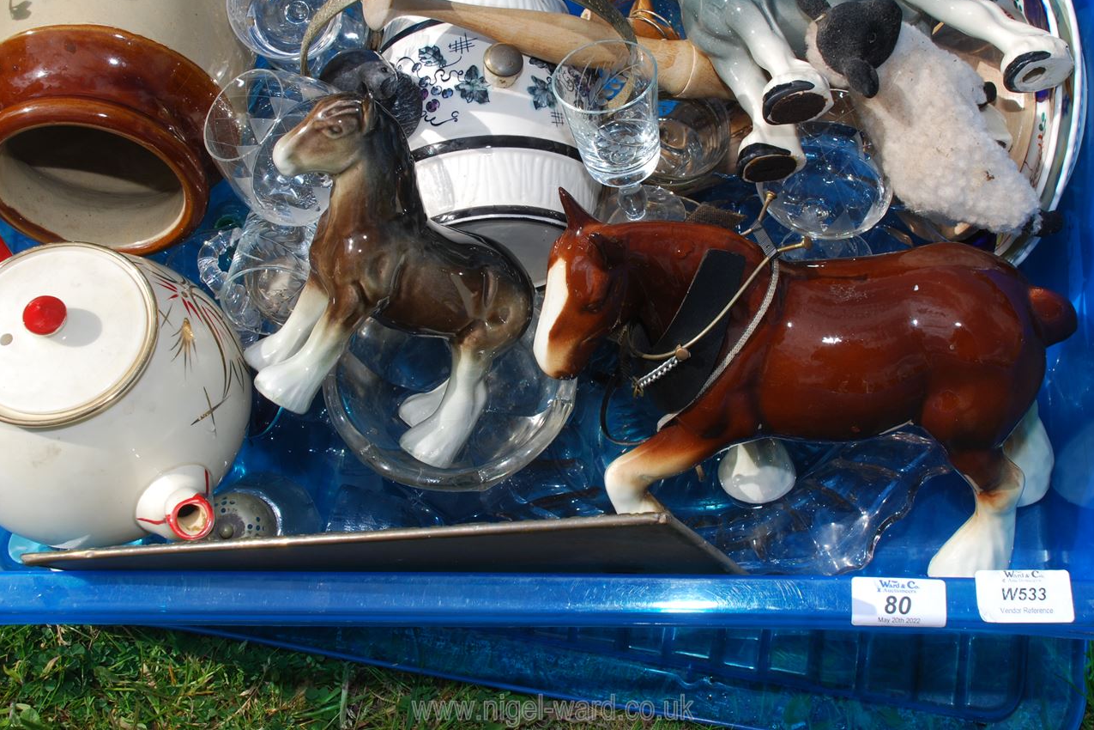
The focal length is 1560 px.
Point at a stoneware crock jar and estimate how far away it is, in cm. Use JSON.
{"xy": [105, 62], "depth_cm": 71.1}
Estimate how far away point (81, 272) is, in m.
0.672
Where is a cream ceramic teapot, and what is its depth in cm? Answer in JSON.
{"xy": [87, 392], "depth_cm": 64.8}
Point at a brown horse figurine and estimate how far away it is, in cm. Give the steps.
Pixel: (829, 361)
Edges: (547, 295), (1036, 406)
Size in the image = sqrt((1036 - 547)^2 + (406 - 295)^2) = 501 px
Real size ≈ 21.4 cm
Depth = focal length * real size / size in the image = 1560 * 21.4 / 501 = 66.6 cm
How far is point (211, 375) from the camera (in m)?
0.685
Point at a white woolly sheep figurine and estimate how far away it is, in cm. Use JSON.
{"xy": [919, 116], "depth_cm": 69.9}
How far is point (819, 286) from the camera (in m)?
0.672
